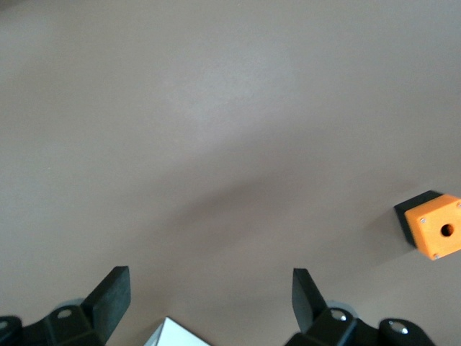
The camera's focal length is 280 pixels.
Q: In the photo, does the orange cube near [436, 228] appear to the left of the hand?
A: no
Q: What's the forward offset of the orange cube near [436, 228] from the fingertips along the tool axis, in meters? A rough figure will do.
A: 0.25 m
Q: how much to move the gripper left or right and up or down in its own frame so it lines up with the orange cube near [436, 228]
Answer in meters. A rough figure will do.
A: 0.33 m right / 0.05 m down
